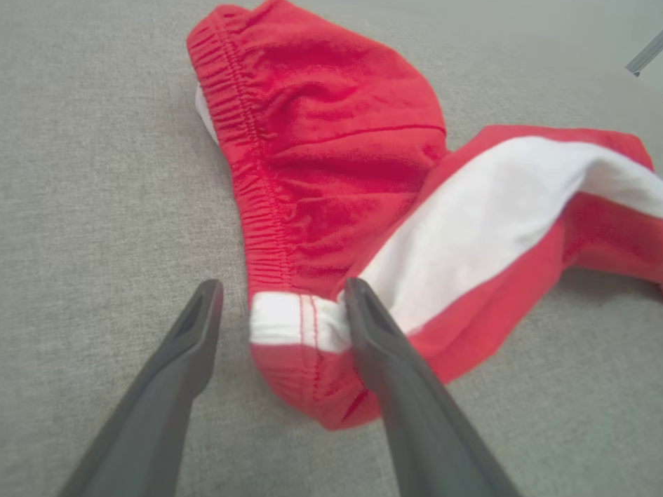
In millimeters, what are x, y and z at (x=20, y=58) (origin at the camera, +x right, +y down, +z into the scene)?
(-163, -101, 161)

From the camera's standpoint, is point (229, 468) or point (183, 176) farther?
point (183, 176)

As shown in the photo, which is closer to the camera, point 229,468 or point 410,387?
point 410,387

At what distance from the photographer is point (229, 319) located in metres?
0.126

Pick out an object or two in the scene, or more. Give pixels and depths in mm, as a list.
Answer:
- garment [333, 171]: 144 mm

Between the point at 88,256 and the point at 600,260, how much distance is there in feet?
0.711

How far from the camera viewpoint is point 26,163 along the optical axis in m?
0.128

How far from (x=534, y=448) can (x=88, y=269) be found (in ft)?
0.642

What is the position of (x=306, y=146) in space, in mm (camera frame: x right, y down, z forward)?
(-10, -41, 142)

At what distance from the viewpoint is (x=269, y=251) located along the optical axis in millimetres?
138

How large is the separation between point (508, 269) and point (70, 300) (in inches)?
5.72

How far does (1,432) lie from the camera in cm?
8.5

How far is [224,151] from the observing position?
14.6 centimetres

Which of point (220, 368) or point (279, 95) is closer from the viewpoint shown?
point (220, 368)

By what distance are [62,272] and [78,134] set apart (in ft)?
0.233

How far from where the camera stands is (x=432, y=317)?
104mm

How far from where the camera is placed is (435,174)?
0.131m

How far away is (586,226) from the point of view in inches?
6.02
